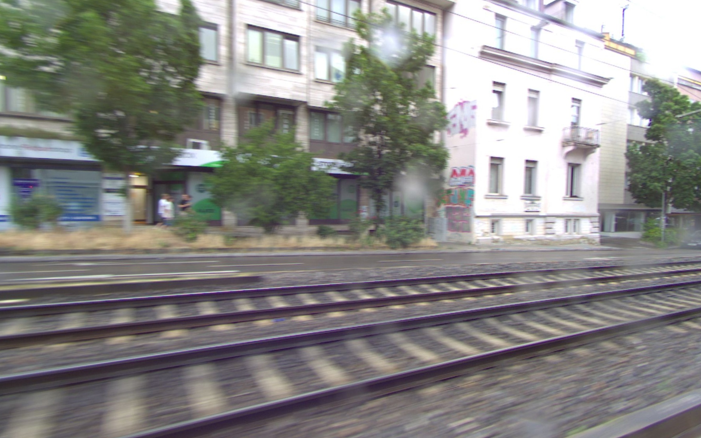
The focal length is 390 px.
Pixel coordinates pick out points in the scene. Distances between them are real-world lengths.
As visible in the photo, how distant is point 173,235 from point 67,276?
288 inches

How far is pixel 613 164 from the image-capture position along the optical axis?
3509cm

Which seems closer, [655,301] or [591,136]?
[655,301]

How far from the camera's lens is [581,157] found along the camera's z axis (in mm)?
27120

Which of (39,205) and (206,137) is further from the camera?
(206,137)

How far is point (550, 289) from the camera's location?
24.7 feet

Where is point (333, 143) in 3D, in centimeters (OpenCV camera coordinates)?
(-100, -425, 2262)

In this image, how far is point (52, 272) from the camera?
6.65 m

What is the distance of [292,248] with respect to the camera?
615 inches

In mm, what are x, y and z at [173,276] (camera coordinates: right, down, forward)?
(-3481, 1084, 7527)

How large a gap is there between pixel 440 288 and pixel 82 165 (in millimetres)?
19820

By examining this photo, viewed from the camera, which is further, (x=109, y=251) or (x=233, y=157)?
(x=233, y=157)

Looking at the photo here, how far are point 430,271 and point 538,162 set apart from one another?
1890 cm

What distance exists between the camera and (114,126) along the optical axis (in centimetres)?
1447

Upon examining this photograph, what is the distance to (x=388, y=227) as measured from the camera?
1816 centimetres

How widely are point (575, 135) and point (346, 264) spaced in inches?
885

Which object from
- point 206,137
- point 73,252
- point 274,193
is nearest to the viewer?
point 73,252

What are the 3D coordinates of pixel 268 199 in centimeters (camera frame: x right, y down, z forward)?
(-324, -75, 1520)

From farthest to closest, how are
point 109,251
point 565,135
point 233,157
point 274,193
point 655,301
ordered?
point 565,135 → point 274,193 → point 233,157 → point 109,251 → point 655,301

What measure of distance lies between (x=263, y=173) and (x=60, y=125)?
29.3 feet

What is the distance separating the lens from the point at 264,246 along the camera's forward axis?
1494 cm

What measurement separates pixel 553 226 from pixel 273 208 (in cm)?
1989

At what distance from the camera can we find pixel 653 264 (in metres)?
14.7
